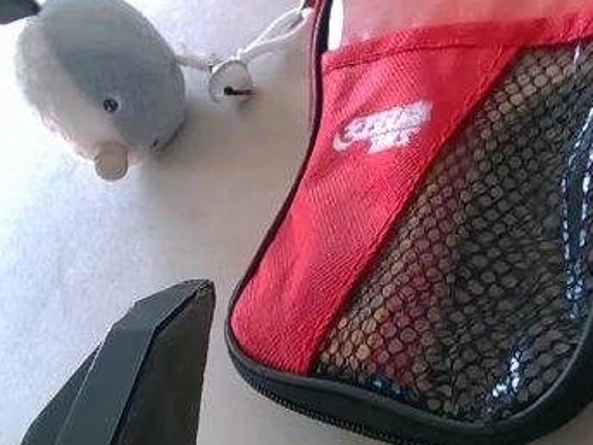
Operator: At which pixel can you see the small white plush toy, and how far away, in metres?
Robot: [99, 90], 0.295 m
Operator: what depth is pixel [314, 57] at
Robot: 0.258 m.
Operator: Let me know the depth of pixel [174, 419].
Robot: 0.098 m.
